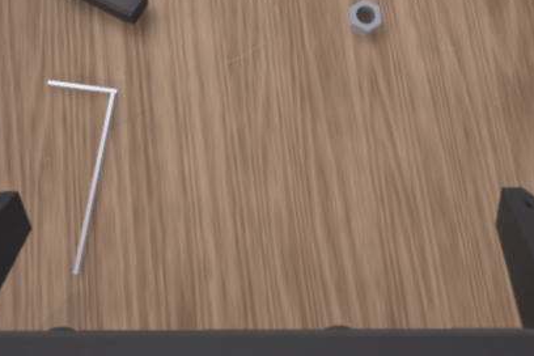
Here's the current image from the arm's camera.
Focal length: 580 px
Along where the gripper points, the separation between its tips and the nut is 0.20 meters.
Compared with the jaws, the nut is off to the right.
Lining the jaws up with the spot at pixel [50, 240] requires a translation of 0.11 meters to the left and 0.10 meters down.
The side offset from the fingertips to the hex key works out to 0.09 meters to the left.
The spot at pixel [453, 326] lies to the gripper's right.
